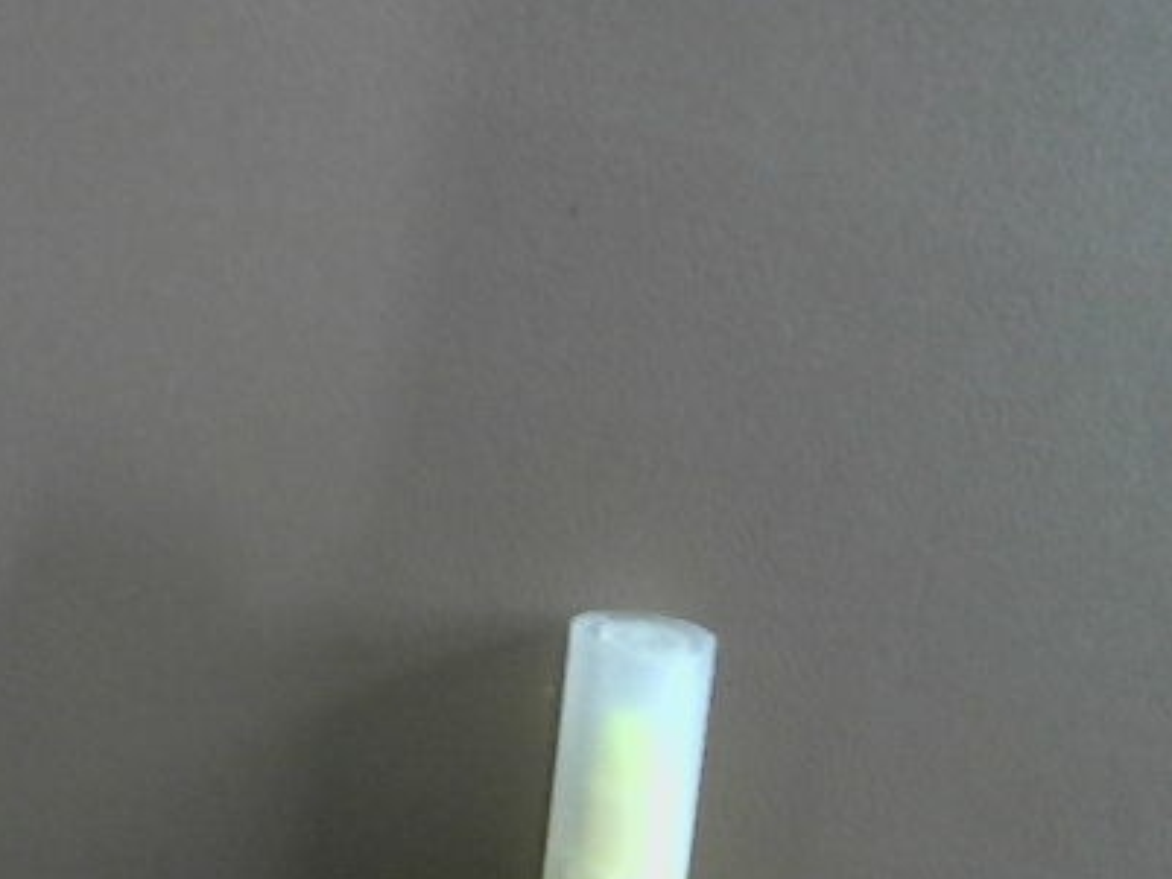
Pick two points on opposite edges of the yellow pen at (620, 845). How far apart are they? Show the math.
Physical span ≈ 1.5 cm
Endpoints: (546, 837), (689, 853)
Apparent span = √((689 - 546)² + (853 - 837)²) = 144 px
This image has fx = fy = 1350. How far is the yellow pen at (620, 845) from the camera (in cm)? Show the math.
Depth = focal length · physical span / apparent span = 1350 · 1.5 / 144 = 14.1 cm
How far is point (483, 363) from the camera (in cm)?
14.7
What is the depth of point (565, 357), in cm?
14.8
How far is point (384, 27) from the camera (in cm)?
14.4
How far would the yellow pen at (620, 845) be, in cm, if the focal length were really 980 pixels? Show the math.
Depth = focal length · physical span / apparent span = 980 · 1.5 / 144 = 10.2 cm
